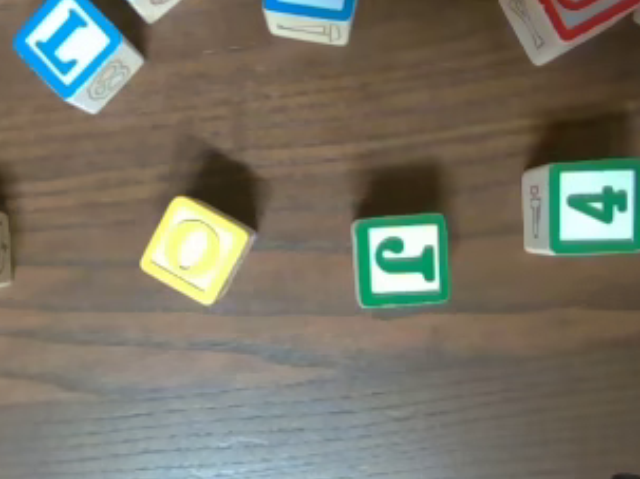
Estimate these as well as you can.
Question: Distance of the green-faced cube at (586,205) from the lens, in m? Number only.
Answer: 0.221

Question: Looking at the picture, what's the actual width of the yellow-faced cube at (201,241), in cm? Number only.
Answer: 3.1

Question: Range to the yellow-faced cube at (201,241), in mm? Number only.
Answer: 239

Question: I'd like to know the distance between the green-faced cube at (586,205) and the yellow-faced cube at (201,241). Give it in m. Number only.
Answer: 0.127

